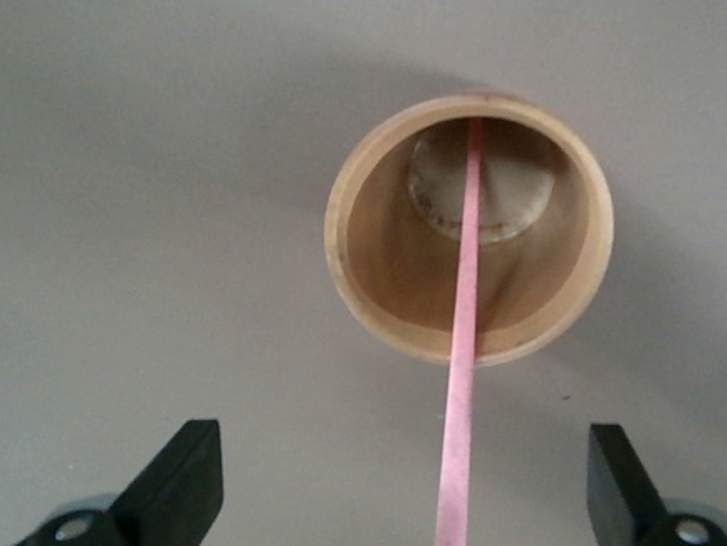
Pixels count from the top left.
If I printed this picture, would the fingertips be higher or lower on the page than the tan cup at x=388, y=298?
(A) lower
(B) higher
(A)
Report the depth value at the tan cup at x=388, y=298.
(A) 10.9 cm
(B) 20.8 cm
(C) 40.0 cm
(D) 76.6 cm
(B)
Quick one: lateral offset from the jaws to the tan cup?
left by 1.0 cm
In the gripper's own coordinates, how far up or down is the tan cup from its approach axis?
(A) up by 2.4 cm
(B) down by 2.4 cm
(A)
